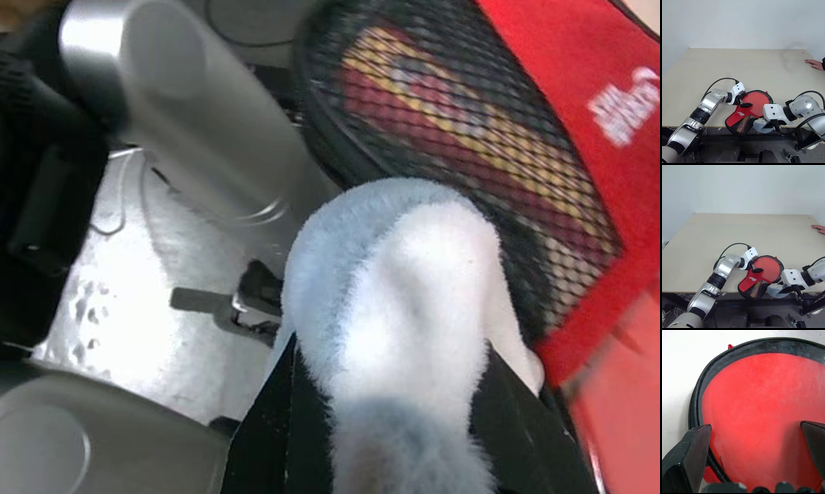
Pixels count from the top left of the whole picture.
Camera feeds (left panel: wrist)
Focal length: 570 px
Any idea how far the spot at pixel (151, 410) is from the fluffy grey-white ball @ (403, 306)?
About 311mm.
Need the farther of the spot at pixel (89, 182) and the fluffy grey-white ball @ (403, 306) from the camera.
The spot at pixel (89, 182).
For this image, determine the depth of the spot at pixel (368, 243).
About 72mm.
